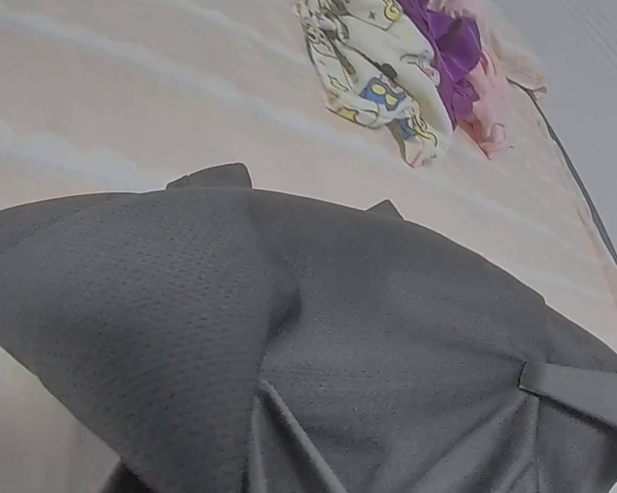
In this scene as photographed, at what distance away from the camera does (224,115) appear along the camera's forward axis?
22.0 centimetres

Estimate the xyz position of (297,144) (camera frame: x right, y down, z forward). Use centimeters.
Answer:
(-0.6, -6.4, 25.5)

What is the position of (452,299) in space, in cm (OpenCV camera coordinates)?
(6.2, 2.3, 17.8)

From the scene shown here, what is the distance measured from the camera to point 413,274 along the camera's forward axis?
166 millimetres

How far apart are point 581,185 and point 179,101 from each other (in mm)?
982

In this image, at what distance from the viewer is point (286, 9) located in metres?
0.338

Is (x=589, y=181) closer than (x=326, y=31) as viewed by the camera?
No

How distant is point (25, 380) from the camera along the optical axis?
10.9cm

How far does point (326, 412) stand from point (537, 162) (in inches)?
30.56

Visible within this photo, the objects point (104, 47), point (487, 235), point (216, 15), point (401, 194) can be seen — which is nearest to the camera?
point (104, 47)

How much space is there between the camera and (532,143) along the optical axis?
0.800 m

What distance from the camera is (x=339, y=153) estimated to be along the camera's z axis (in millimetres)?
283

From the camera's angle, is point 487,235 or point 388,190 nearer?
point 388,190

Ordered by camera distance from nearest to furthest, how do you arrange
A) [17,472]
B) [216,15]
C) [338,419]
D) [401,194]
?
[17,472]
[338,419]
[216,15]
[401,194]

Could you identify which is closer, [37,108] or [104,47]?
[37,108]

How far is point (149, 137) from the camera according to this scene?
0.179 m

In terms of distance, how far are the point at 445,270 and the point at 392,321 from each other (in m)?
0.040

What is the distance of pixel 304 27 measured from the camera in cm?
33.6

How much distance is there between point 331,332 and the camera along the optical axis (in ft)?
0.455

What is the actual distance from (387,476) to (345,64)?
30.6 cm

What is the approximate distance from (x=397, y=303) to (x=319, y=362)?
4.1 cm

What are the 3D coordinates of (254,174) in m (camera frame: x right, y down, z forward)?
(-0.029, -0.038, 0.218)

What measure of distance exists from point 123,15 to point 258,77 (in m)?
0.099
